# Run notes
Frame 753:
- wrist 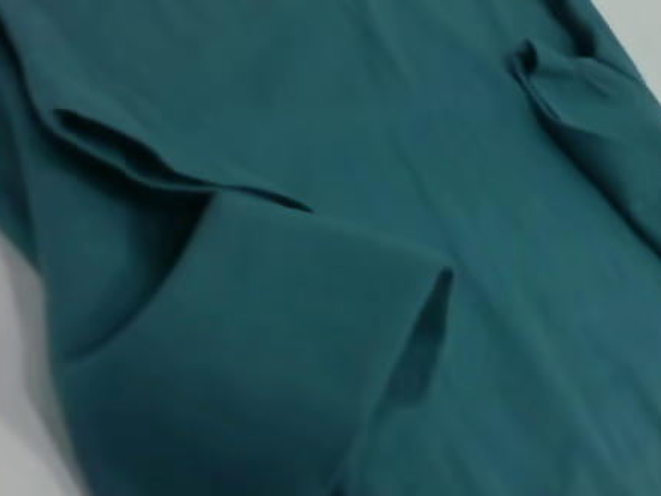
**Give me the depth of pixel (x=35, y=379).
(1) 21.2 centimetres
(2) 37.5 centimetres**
(1) 21.2 centimetres

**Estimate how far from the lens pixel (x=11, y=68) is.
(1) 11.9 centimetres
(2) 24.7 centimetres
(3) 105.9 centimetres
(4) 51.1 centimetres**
(2) 24.7 centimetres

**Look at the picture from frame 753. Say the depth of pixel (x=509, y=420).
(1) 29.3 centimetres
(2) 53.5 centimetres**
(1) 29.3 centimetres

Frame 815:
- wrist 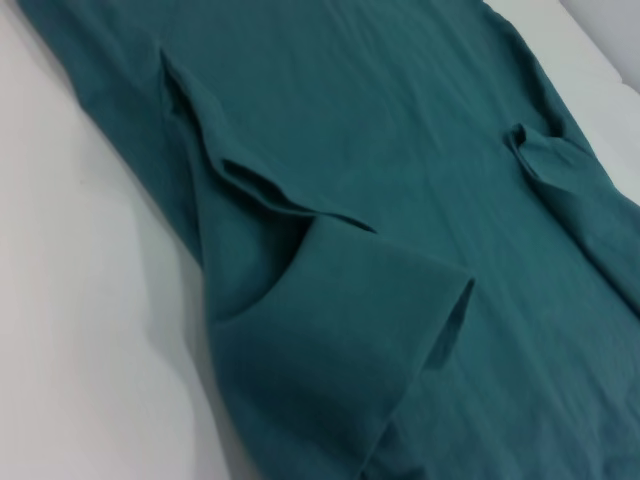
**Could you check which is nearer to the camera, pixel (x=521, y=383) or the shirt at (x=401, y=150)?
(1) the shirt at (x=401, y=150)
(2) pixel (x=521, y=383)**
(2) pixel (x=521, y=383)

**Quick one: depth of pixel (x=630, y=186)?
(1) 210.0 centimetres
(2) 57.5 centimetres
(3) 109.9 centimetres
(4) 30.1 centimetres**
(2) 57.5 centimetres

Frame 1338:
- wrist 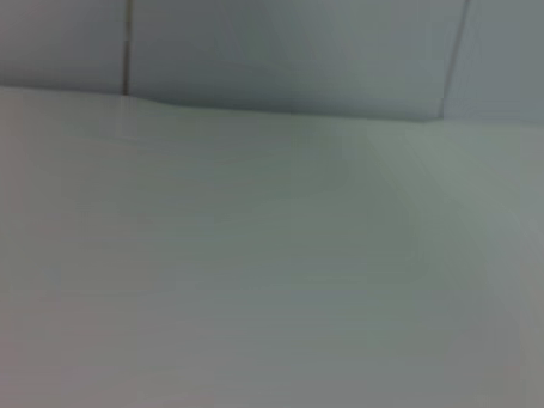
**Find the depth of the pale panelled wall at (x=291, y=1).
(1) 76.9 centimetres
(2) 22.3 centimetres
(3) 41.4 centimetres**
(1) 76.9 centimetres

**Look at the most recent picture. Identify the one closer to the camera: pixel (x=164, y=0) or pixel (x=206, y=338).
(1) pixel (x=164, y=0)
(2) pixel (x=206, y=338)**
(2) pixel (x=206, y=338)

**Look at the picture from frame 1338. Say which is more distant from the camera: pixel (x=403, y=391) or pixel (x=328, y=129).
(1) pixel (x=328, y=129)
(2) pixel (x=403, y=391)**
(1) pixel (x=328, y=129)

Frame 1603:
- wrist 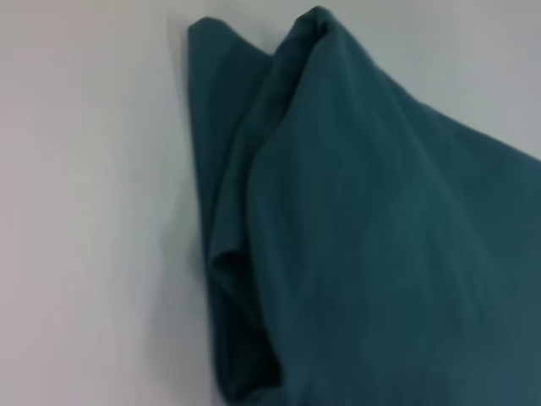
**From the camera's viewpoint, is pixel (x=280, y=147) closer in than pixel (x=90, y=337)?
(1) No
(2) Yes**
(1) No

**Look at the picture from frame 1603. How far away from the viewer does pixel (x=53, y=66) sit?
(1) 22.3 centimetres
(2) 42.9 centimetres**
(1) 22.3 centimetres

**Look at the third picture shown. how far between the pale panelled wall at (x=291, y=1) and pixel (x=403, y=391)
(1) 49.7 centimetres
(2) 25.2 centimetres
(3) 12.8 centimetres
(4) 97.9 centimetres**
(1) 49.7 centimetres

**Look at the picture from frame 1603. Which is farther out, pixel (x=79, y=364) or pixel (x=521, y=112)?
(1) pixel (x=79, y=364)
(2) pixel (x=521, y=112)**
(2) pixel (x=521, y=112)

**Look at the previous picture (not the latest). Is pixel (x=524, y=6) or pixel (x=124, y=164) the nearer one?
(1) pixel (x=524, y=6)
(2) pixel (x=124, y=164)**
(2) pixel (x=124, y=164)

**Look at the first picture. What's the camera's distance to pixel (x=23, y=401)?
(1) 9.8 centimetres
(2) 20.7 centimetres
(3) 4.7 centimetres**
(2) 20.7 centimetres

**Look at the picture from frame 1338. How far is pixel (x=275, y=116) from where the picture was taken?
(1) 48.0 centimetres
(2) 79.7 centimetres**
(2) 79.7 centimetres

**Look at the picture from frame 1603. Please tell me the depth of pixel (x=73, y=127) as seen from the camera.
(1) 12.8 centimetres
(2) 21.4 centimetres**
(2) 21.4 centimetres

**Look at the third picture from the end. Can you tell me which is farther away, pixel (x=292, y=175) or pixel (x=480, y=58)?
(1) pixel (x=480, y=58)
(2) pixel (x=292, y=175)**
(1) pixel (x=480, y=58)

